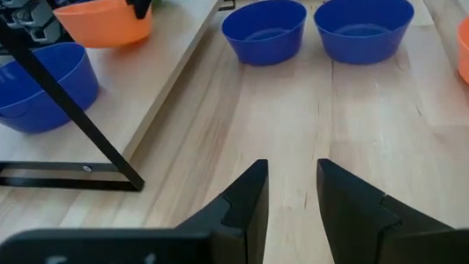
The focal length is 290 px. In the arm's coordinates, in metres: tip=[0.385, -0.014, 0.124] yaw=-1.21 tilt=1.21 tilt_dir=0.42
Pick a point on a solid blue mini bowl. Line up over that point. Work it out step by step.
Solid blue mini bowl: at (20, 105)
Where the gripper would land: below the picture
Gap right in the picture ≈ -0.257 m
Gap up in the picture ≈ 0.147 m
Picture right, in the arm's axes = (cos(yaw), sin(yaw)) = (cos(-1.21), sin(-1.21)) = (0.353, -0.936)
Picture up, in the arm's axes = (-sin(yaw), cos(yaw)) = (0.936, 0.353)
Move = gap right * picture right + gap up * picture up = -0.257 * (0.353, -0.936) + 0.147 * (0.936, 0.353) = (0.047, 0.292) m
Target = tip + move = (0.385, -0.014) + (0.047, 0.292) = (0.432, 0.278) m
Length of the move = sqrt(0.047^2 + 0.292^2) = 0.296 m
Already lined up (within 0.02 m)? 0.296 >= 0.02, so no
